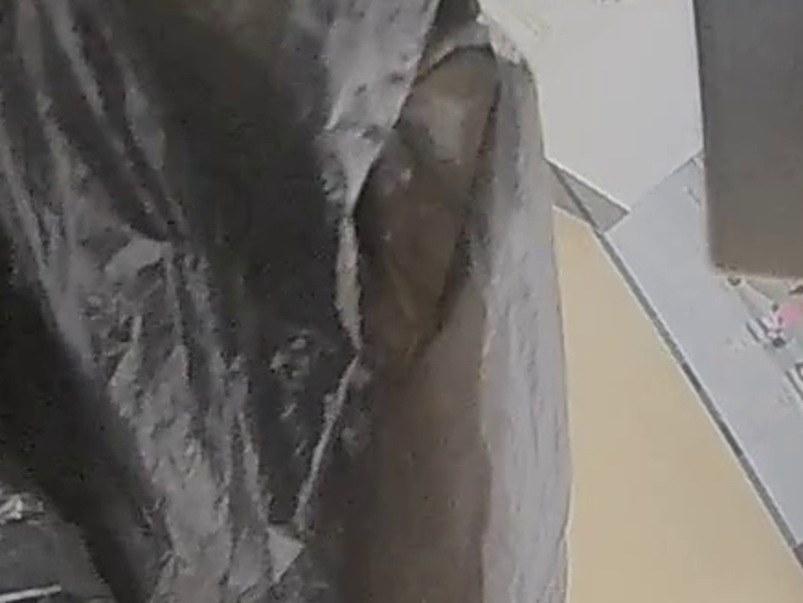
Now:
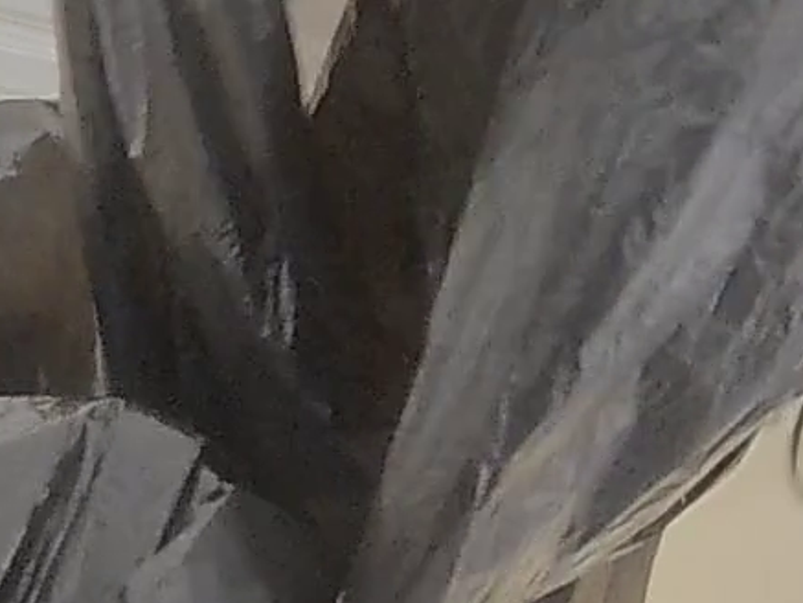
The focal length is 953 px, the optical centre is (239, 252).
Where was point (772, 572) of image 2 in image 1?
out of view
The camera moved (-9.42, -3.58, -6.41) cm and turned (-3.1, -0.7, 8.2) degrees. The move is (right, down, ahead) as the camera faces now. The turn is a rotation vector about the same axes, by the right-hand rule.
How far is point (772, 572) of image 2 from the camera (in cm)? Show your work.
Same point in image 1: out of view, so can't triangulate
Estimated depth ≈ 120.3 cm
